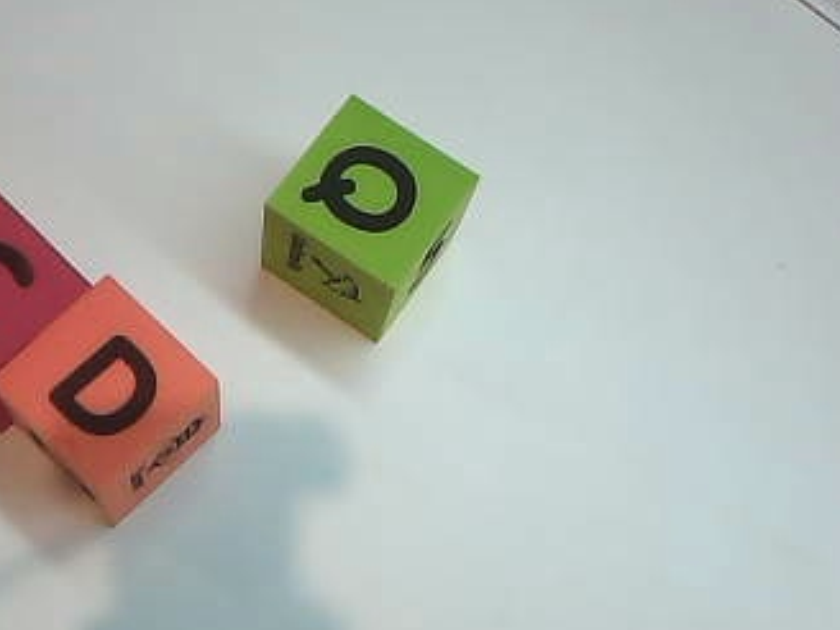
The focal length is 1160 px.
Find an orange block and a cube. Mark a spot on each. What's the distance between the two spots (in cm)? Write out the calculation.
Orange block: pixel (119, 403), depth: about 35.5 cm
Cube: pixel (370, 206), depth: about 37.6 cm
Offset in the image plane: about 10.1 cm
Depth offset = 37.6 - 35.5 = 2.1 cm
Straight-line distance = sqrt(offset in the image plane^2 + depth offset^2) = sqrt(10.1^2 + 2.1^2) = 10.3 cm
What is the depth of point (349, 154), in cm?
38.0
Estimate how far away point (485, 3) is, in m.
0.456
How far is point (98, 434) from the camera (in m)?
0.352
